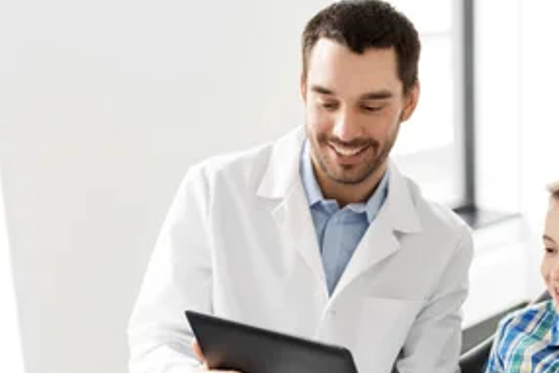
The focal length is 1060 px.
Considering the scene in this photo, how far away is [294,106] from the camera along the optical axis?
10.1ft

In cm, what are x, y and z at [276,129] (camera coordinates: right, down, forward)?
(-1, -16, 302)

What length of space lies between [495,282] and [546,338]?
92.3 inches

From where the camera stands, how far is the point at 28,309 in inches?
97.0

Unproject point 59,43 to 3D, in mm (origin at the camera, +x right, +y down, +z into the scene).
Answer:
(-499, -323, 2465)

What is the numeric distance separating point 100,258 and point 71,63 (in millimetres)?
471

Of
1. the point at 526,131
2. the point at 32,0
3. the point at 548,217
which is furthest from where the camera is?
the point at 526,131

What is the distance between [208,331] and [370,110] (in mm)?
510

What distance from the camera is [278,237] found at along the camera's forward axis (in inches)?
68.0

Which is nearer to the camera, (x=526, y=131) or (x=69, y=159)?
(x=69, y=159)

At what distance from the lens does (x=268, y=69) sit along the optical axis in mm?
2975

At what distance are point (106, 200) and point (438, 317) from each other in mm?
1136

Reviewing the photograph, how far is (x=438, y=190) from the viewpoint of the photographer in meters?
4.15

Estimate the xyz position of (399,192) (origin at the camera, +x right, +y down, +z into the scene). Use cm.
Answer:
(20, 1, 174)

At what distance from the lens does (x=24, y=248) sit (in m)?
2.45

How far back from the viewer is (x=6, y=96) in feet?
7.81

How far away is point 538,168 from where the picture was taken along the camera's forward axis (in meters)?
3.92

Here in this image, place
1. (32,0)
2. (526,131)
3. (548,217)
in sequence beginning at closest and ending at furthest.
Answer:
1. (548,217)
2. (32,0)
3. (526,131)

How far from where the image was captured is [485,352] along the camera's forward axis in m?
1.73

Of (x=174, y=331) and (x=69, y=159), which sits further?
(x=69, y=159)

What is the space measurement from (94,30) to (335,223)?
1.03 meters

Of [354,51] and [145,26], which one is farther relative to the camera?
[145,26]

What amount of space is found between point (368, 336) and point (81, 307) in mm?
1089
